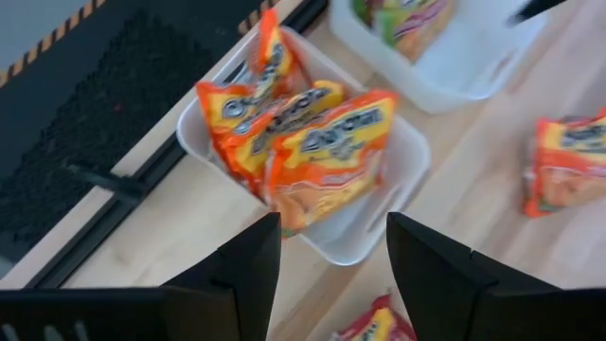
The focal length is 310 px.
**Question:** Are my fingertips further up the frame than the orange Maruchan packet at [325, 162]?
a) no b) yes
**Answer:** a)

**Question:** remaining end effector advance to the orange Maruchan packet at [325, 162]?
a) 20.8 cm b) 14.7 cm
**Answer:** b)

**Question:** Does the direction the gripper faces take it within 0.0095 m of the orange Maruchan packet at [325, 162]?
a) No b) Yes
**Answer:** a)

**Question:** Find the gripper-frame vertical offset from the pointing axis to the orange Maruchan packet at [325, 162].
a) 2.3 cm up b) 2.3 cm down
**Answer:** b)

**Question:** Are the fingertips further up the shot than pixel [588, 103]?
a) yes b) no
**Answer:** b)

